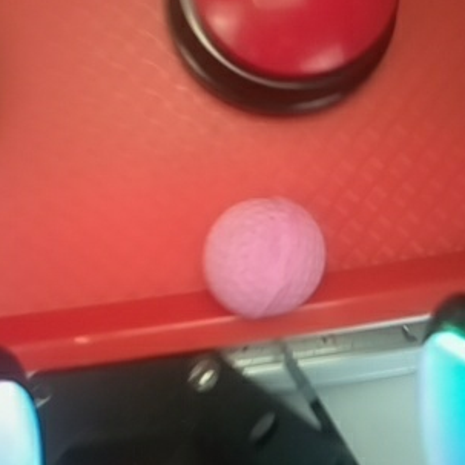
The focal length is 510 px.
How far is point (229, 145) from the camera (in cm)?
19.8
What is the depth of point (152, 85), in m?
0.198
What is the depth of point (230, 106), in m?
0.199
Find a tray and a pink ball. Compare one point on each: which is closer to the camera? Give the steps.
Tray: pixel (444, 183), depth ≈ 20.3 cm
Pink ball: pixel (266, 249), depth ≈ 16.0 cm
Comparison: 16.0 < 20.3
Closer to the camera: pink ball
